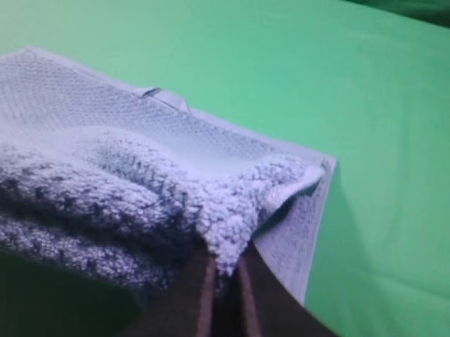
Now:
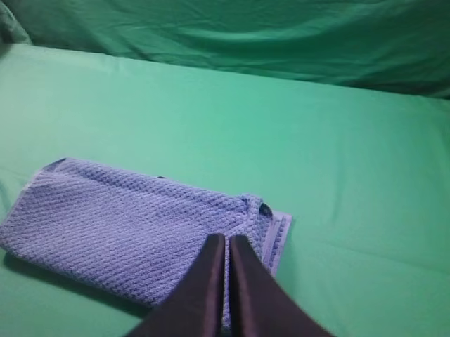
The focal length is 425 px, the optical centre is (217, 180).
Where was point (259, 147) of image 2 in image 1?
[282, 101]
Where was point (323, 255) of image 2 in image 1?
[363, 281]
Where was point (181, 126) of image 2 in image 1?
[173, 56]
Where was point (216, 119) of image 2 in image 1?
[222, 48]
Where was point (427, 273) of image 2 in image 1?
out of view
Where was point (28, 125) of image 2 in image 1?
out of view
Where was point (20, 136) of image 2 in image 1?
out of view
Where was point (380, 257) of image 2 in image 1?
[437, 287]
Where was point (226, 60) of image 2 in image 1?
out of view
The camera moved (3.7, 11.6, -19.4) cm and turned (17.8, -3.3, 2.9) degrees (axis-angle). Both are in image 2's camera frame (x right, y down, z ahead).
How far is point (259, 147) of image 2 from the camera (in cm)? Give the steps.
Same point in image 1: (282, 101)
Lens distortion: small
Without the rotation = (282, 101) rotated by (-17.8, 3.3, -2.9) degrees = (306, 230)
Shift in y = 230 - 147 = 83 px
Pixels from centre = 230 - 180 = 50 px
Depth = (focal length * move down - pixels from centre * move ahead) / shift = (425 * 11.6 - 50 * (-19.4)) / 83 = (4930 - (-970)) / 83 = 5900 / 83 = 71.1 cm
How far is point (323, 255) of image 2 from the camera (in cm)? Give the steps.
Same point in image 1: (363, 281)
Lens distortion: small
Without the rotation = (363, 281) rotated by (-17.8, 3.3, -2.9) degrees = (423, 432)
Shift in y = 432 - 255 = 177 px
Pixels from centre = 432 - 180 = 252 px
Depth = (focal length * move down - pixels from centre * move ahead) / shift = (425 * 11.6 - 252 * (-19.4)) / 177 = (4930 - (-4888.8)) / 177 = 9818.8 / 177 = 55.5 cm
